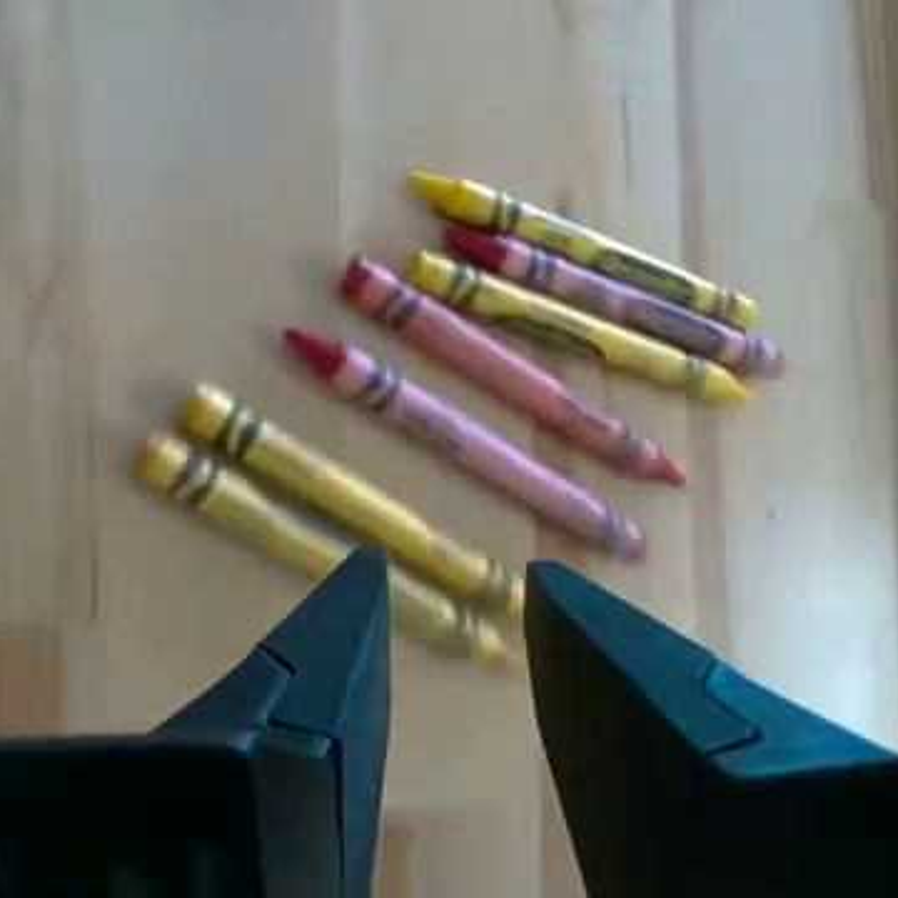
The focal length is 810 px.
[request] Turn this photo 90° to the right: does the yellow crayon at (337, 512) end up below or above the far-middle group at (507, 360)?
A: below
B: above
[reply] B
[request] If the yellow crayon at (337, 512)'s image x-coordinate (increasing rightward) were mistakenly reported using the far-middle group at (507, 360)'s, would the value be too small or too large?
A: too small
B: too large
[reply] B
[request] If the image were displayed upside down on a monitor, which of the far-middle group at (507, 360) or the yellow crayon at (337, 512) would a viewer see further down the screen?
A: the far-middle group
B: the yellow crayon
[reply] A
